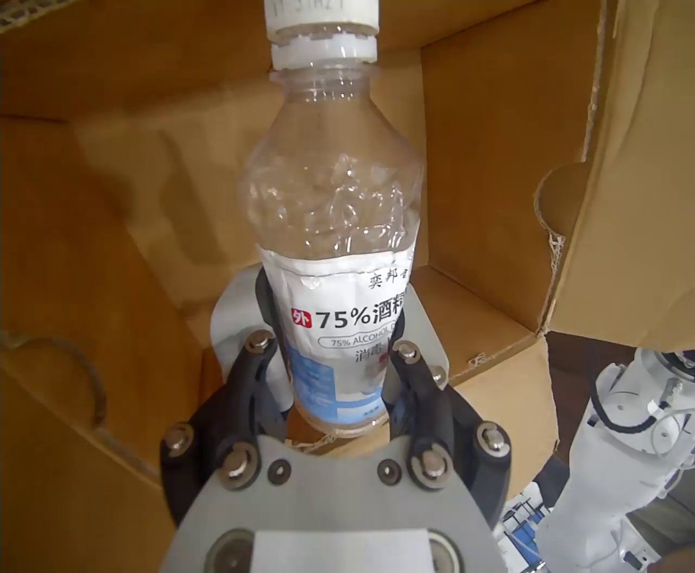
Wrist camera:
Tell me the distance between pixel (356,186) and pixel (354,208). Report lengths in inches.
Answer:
0.2 in
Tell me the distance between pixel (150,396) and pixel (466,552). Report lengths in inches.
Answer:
7.2 in
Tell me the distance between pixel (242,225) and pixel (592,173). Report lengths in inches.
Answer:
10.4 in
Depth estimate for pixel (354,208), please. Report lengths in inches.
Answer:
2.9 in
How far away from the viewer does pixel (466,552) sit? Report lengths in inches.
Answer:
1.8 in
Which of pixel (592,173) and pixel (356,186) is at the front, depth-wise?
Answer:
Pixel (356,186)
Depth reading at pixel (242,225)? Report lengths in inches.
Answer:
9.5 in
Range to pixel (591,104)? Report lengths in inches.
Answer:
5.2 in
